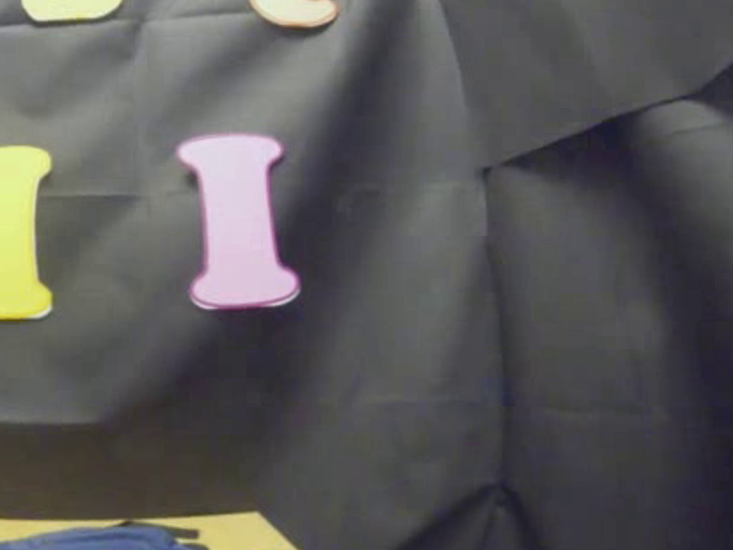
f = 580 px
What's the range from the camera to pixel [128, 34]? Reply in plain English.
I'd say 917 mm.
Which is the more distant of pixel [327, 2] and pixel [512, 265]? Reply in plain English.
Pixel [327, 2] is deeper.
Let me know the depth of pixel [192, 453]. Reply in plain English.
It's roughly 798 mm from the lens.
